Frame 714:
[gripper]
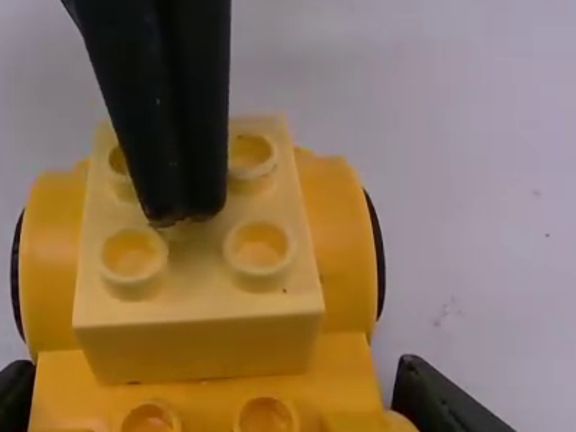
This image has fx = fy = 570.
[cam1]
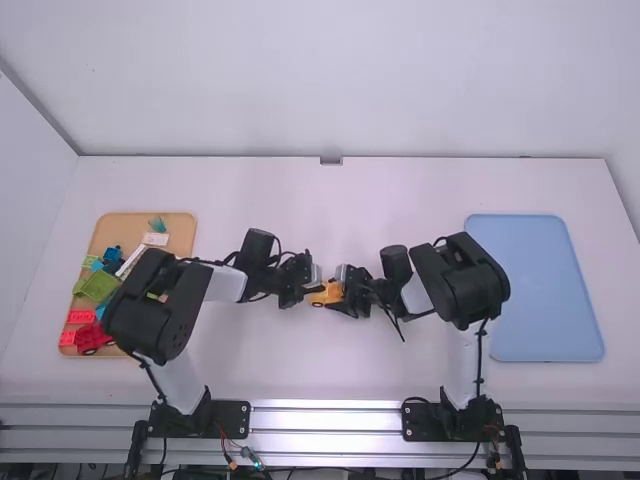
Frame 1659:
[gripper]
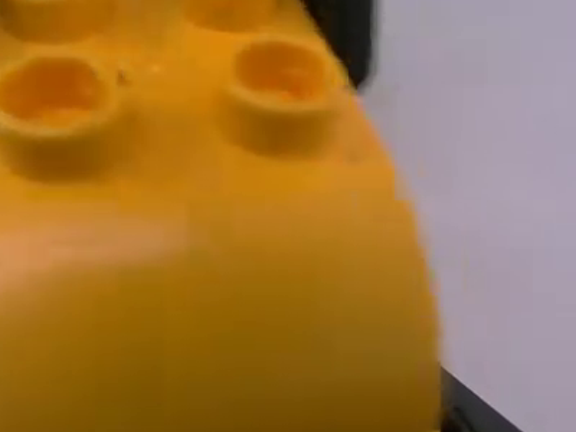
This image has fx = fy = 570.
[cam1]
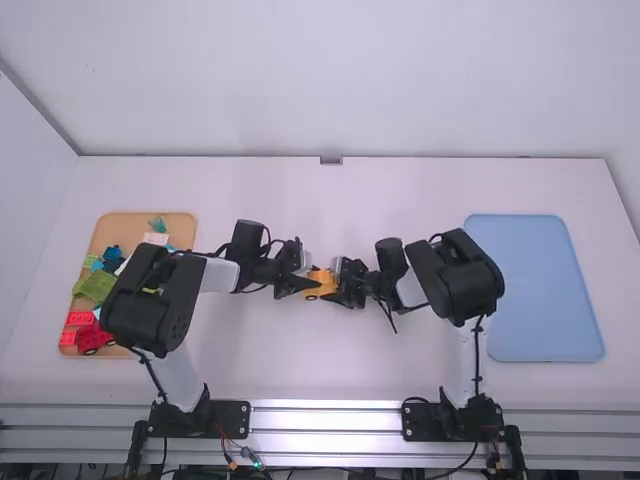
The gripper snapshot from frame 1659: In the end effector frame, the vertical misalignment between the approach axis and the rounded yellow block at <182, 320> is 4.9 centimeters up.
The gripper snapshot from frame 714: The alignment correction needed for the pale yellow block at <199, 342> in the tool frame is 0.2 centimeters to the left and 1.8 centimeters up.
